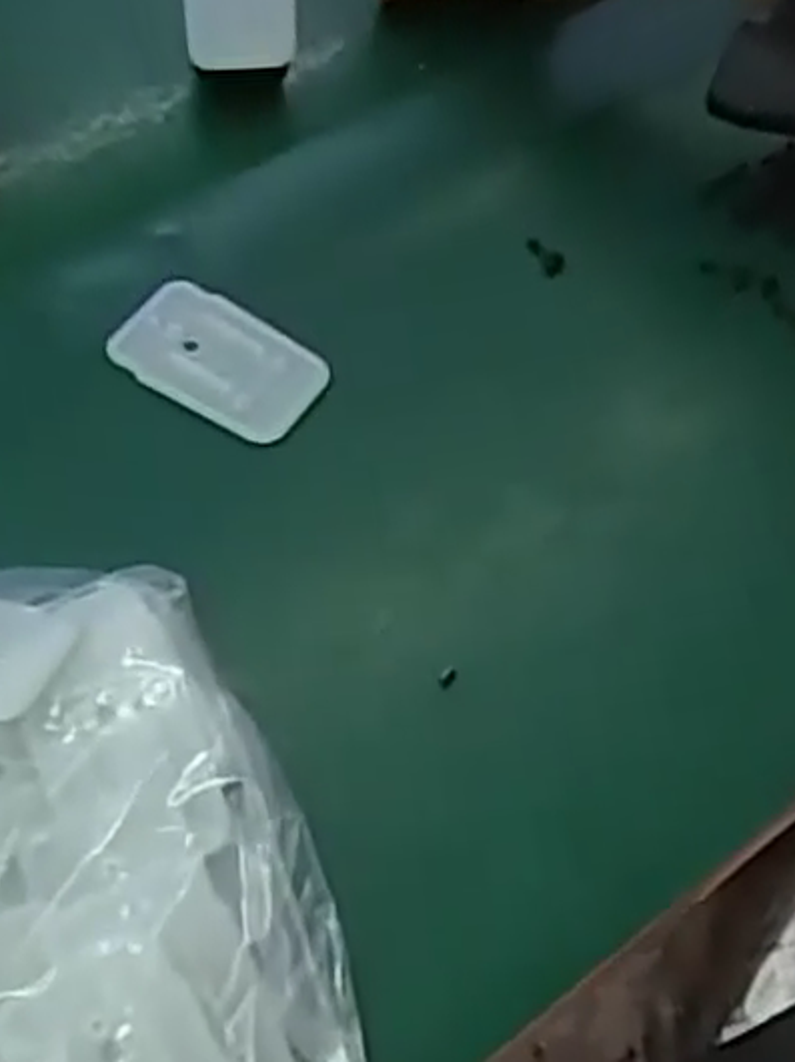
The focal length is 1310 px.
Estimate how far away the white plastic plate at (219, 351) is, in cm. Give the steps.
Edge pixels: (136, 310), (305, 413)
Physical span: about 6.8 cm
Span in pixels = sqrt((305 - 136)^2 + (413 - 310)^2) = 198 px
Distance from the camera = focal length * physical span / span in pixels = 1310 * 6.8 / 198 = 45.0 cm
